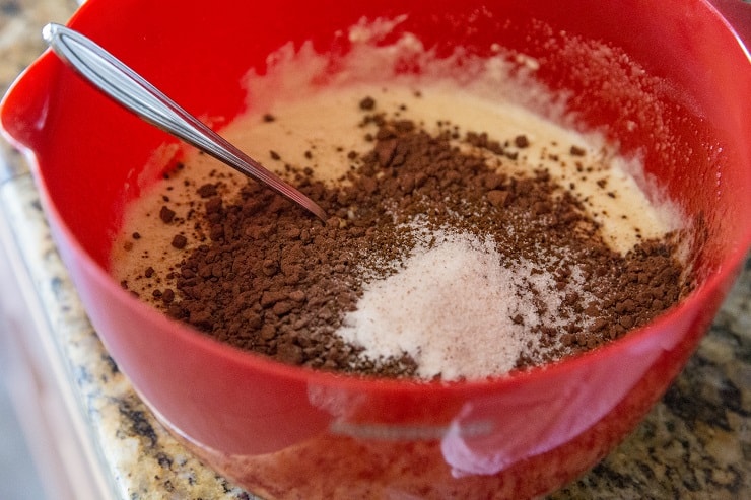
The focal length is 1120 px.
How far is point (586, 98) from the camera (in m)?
0.411
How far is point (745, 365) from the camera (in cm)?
36.7
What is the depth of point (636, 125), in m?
0.397
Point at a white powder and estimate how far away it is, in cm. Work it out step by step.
Pixel: (452, 309)
Edge pixels: (344, 322), (573, 285)
Apparent size = √((573 − 344)² + (322 − 285)²) = 232 px
True size ≈ 6.7 cm
Depth = focal length × true size / apparent size = 1120 × 6.7 / 232 = 32.3 cm
